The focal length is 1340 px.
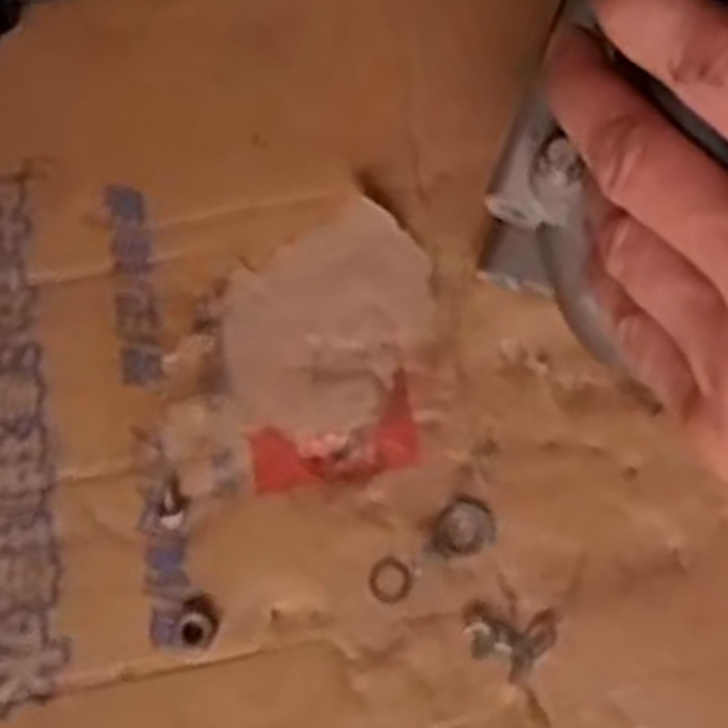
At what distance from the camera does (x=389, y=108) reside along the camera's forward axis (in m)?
0.486

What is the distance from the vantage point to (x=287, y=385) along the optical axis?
0.470m

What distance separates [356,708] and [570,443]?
4.44 inches

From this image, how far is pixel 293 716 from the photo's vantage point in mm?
444

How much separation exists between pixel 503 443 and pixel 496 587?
4.9cm

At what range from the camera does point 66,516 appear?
1.534 ft

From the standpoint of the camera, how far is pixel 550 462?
0.461m

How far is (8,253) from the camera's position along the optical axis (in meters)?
0.490

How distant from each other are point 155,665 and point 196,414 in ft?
0.272

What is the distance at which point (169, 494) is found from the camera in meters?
0.463

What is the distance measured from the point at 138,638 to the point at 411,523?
9.6cm

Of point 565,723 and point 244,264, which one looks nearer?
point 565,723

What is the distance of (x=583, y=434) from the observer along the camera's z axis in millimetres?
463

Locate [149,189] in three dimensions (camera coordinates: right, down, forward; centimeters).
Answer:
(-7.8, -6.4, 49.2)

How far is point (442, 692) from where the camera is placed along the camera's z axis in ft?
1.454

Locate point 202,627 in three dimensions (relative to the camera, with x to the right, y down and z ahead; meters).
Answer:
(-0.052, 0.085, 0.451)

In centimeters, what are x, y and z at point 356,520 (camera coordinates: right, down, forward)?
(-0.2, 5.2, 45.9)

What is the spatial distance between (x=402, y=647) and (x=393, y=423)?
0.243 ft

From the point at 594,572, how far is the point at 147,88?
0.239 meters
